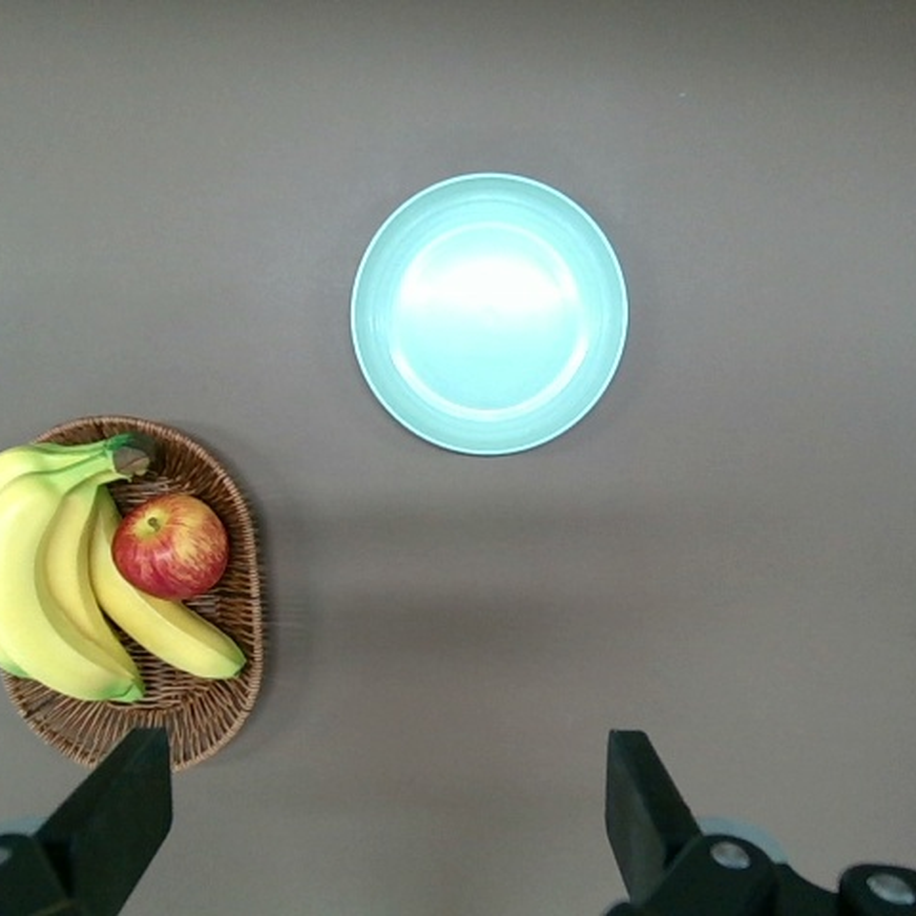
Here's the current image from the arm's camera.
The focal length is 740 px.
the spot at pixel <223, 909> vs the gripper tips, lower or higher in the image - lower
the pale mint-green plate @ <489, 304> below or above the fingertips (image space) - above
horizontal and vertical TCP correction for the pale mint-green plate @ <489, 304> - right 4.8 cm, then up 14.7 cm
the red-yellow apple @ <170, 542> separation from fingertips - 37.9 cm
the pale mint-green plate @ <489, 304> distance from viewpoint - 54.2 cm
